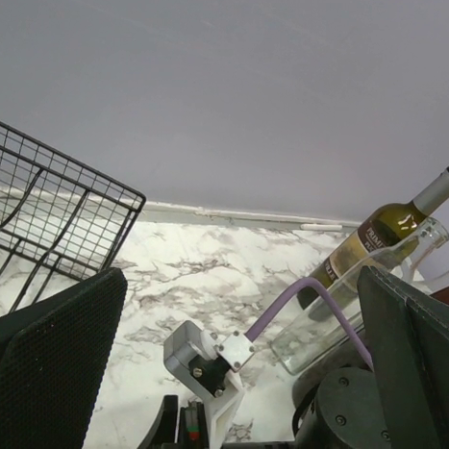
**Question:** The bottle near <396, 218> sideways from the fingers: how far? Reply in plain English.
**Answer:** 18.3 cm right, roughly.

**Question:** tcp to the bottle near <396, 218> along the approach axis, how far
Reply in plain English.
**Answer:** Around 26.2 cm to go.

